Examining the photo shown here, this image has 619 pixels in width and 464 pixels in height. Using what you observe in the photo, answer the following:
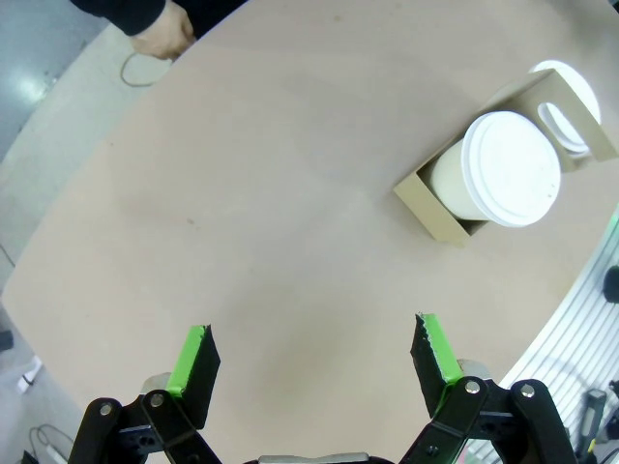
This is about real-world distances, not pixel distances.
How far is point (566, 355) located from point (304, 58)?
0.703 m

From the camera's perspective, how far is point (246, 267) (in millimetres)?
394

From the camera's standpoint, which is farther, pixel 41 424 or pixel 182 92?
pixel 41 424

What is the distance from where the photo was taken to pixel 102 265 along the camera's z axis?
0.391m

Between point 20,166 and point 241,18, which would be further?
point 20,166

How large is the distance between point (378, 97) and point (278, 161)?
147 mm

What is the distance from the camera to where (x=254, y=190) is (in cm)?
39.6

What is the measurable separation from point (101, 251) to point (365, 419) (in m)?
0.392

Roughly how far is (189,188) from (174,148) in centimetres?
5.4

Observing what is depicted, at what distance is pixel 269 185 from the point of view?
39.6cm

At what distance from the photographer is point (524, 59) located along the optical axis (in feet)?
1.325

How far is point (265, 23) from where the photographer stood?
0.401 meters

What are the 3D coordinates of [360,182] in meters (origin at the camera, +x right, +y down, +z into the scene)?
(0.059, -0.063, 0.397)

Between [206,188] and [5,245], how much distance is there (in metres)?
1.678

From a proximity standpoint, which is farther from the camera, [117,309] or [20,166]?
[20,166]

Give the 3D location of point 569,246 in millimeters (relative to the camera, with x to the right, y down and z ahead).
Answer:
(366, 14, 399)

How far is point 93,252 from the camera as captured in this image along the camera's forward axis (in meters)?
0.391

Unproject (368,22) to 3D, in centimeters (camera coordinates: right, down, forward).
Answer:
(8.0, -28.5, 40.2)

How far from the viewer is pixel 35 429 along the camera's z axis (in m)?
1.230

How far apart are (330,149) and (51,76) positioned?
5.886 ft

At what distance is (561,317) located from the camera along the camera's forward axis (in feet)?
1.763
